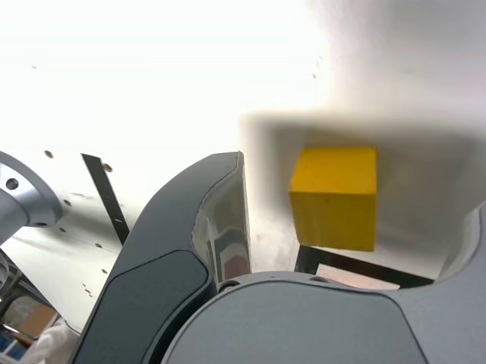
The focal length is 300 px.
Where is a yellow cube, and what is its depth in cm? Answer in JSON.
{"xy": [332, 185], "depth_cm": 14.2}
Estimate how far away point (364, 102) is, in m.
0.146
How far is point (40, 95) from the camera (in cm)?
21.9
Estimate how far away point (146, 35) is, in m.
0.161
